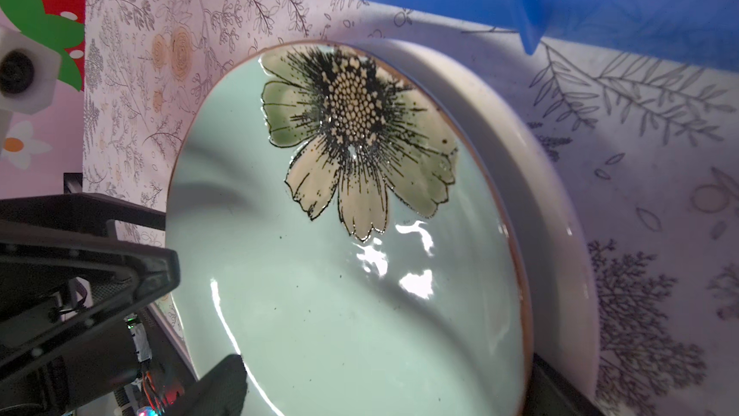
Q1. What distance lies between the plate at pixel (341, 237) and the tips of the gripper?
A1. 2.4 inches.

